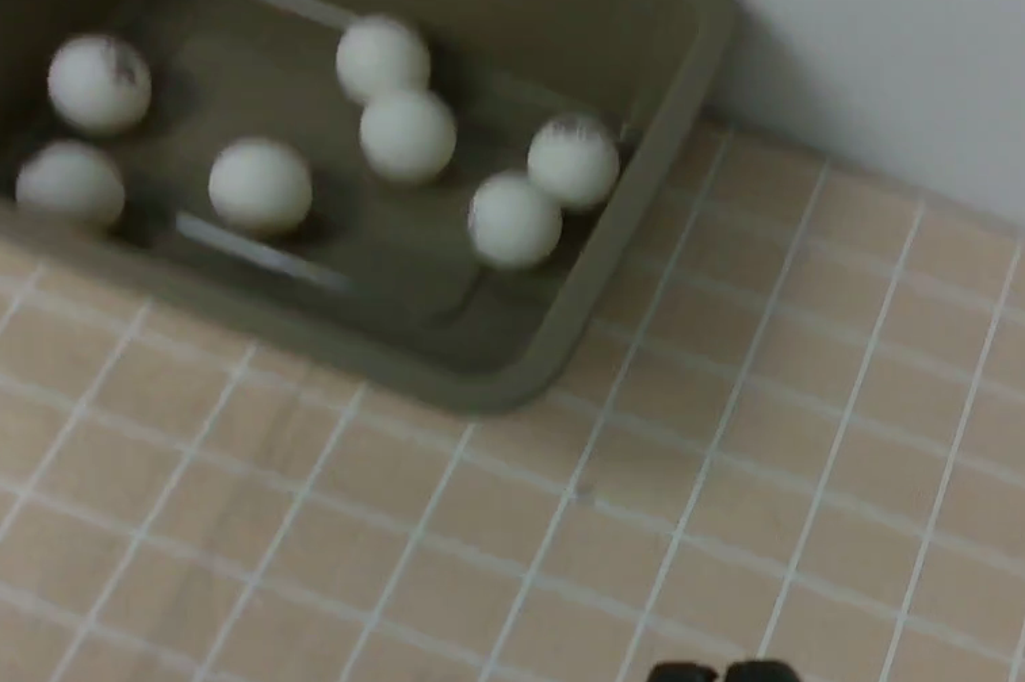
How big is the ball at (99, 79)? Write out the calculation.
Actual size: about 4.1 cm
Edge pixels: (99, 35), (99, 135)
Size in pixels = 135 - 35 = 100 px
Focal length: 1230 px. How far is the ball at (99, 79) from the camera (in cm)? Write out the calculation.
Depth = focal length * actual size / size in pixels = 1230 * 4.1 / 100 = 50.4 cm
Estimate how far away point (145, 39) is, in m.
0.558
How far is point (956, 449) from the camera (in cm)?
52.0
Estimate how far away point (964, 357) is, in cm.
53.8
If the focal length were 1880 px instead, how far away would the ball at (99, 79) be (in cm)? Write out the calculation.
Depth = focal length * actual size / size in pixels = 1880 * 4.1 / 100 = 77.1 cm
